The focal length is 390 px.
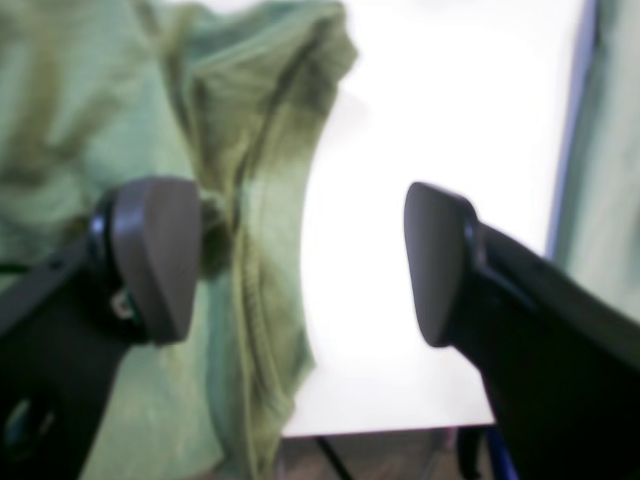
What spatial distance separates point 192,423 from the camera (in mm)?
163

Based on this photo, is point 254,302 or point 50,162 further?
point 254,302

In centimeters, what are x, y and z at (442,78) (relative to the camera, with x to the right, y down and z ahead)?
(6.2, -8.2, 20.1)

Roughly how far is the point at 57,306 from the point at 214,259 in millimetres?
93

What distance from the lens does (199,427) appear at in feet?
0.538

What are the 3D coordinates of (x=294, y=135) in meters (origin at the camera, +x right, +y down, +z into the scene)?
(-0.011, -0.044, 0.164)

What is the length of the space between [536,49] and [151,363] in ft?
0.830

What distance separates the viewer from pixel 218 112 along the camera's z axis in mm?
131

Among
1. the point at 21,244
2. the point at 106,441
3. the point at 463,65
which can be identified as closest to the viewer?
the point at 21,244

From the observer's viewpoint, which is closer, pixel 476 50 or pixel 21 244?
pixel 21 244

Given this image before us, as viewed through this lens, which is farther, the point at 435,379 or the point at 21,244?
the point at 435,379

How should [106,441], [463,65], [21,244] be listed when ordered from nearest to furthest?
1. [21,244]
2. [106,441]
3. [463,65]

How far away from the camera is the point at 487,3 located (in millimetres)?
208

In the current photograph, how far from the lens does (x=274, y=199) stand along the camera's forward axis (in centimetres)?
16.5

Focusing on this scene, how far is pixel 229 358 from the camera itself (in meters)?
0.159

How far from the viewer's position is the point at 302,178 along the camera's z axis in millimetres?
171

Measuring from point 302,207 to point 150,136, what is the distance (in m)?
0.073

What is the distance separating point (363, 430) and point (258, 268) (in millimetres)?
102

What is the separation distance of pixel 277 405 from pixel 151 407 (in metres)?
0.052

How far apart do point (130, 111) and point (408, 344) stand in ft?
0.538

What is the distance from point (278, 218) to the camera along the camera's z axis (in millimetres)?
167

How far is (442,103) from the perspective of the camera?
202 mm

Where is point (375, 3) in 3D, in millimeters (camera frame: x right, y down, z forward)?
(26, -111, 184)
